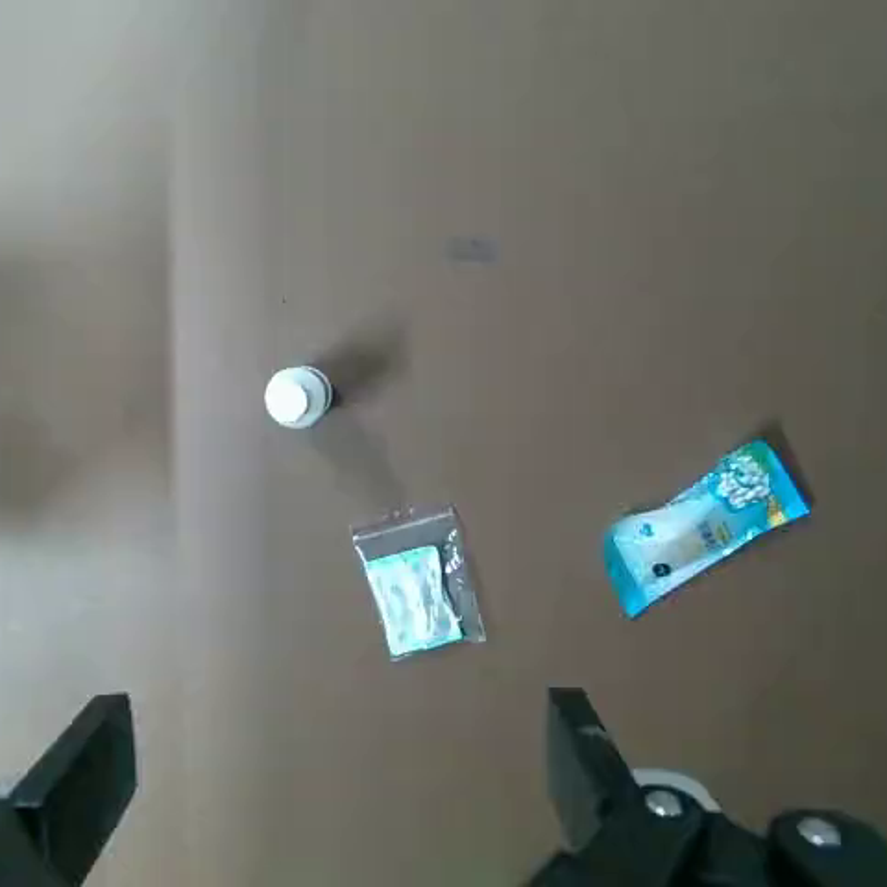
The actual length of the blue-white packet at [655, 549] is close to 167 mm.
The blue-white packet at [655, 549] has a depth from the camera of 603 mm.
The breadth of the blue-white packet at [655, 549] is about 64 mm.
